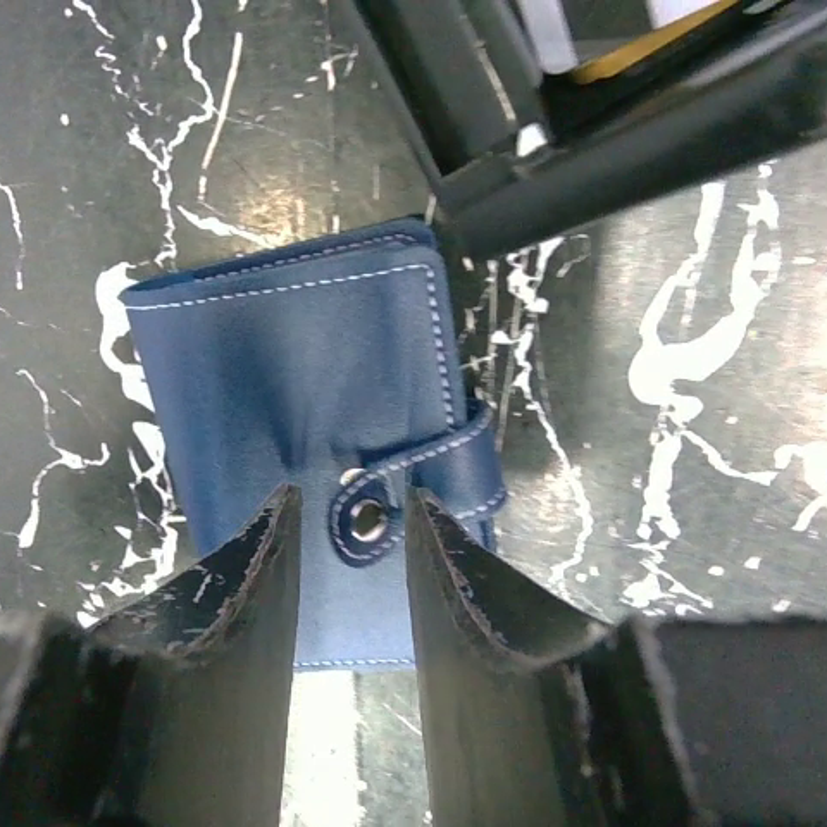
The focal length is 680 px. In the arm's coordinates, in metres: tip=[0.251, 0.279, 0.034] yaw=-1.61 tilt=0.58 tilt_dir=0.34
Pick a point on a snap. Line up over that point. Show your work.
Snap: at (359, 516)
Spot straight below the gripper: (356, 506)
Gap right in the image ≈ 0.000 m
Gap up in the image ≈ -0.002 m
Image right, in the arm's axes = (cos(yaw), sin(yaw)) = (cos(-1.61), sin(-1.61)) = (-0.039, -0.999)
Image up, in the arm's axes = (-sin(yaw), cos(yaw)) = (0.999, -0.039)
Move = gap right × image right + gap up × image up = 0.000 × (-0.039, -0.999) + (-0.002) × (0.999, -0.039) = (-0.002, 0.000) m
Target = tip + move = (0.251, 0.279) + (-0.002, 0.000) = (0.249, 0.279) m
Distance to move = √((-0.002)² + 0.000²) = 0.002 m
Lined up before moving (within 0.02 m)? 0.002 < 0.02, so yes
